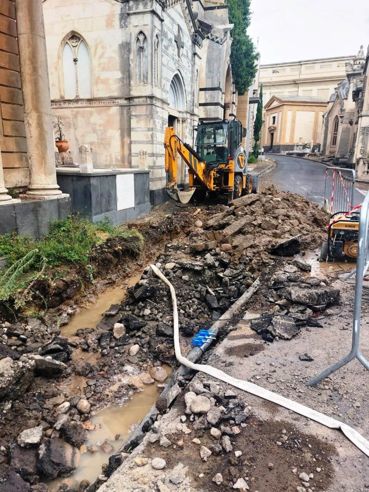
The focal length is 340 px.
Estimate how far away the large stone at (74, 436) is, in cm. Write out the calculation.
Opposite edges: (60, 433), (86, 433)
Real size ≈ 25.5 cm
Apparent size = 86 − 60 = 26 px
Depth = focal length × real size / apparent size = 340 × 25.5 / 26 = 333.5 cm
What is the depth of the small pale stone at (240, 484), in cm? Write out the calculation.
Opposite edges: (232, 487), (248, 487)
Real size ≈ 11.5 cm
Apparent size = 248 − 232 = 16 px
Depth = focal length × real size / apparent size = 340 × 11.5 / 16 = 244.4 cm
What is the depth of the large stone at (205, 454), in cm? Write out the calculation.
Opposite edges: (200, 447), (211, 454)
Real size ≈ 10.2 cm
Apparent size = √((211 − 200)² + (454 − 447)²) = 13 px
Depth = focal length × real size / apparent size = 340 × 10.2 / 13 = 266.8 cm
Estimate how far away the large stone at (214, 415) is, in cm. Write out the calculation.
Opposite edges: (213, 406), (213, 425)
Real size ≈ 16.7 cm
Apparent size = 425 − 406 = 19 px
Depth = focal length × real size / apparent size = 340 × 16.7 / 19 = 298.8 cm
